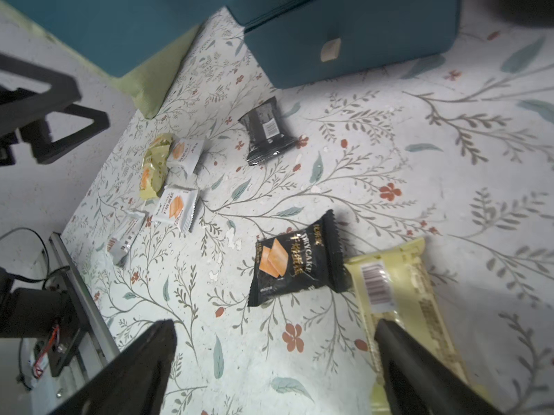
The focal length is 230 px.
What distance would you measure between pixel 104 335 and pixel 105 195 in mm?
301

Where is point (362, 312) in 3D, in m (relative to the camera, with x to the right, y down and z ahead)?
(0.052, 0.060, 0.144)

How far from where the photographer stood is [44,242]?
1.937 ft

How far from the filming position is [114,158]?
0.557 metres

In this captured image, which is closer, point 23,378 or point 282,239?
point 282,239

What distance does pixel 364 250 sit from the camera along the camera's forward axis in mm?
172

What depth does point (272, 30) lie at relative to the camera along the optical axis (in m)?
0.236

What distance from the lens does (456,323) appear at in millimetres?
131

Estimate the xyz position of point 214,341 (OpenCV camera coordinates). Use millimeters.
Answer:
(-56, 112, 209)

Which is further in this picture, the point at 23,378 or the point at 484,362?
the point at 23,378

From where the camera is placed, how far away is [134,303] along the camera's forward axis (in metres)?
0.293

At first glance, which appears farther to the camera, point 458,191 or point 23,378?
point 23,378

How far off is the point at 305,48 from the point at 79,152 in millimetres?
662

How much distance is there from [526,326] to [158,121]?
22.94 inches

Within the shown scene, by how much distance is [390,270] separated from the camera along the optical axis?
14.2 centimetres

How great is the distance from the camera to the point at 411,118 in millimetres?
191

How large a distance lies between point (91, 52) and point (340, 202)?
0.630ft

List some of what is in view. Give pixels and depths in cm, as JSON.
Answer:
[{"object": "black cookie", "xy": [295, 260], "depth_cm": 17.6}, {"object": "yellow cookie", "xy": [398, 287], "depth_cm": 13.8}]
